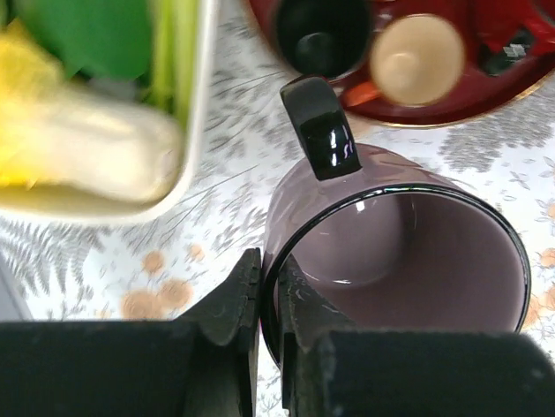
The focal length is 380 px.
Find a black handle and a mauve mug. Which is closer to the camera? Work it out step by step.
Black handle: pixel (307, 94), depth ≈ 12.2 cm
Mauve mug: pixel (408, 253), depth ≈ 18.4 cm
Comparison: 12.2 < 18.4
Answer: black handle
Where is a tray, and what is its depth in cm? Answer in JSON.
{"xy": [48, 204], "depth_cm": 30.0}
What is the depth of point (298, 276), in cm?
11.0
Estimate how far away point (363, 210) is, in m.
0.181
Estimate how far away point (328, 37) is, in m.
0.267
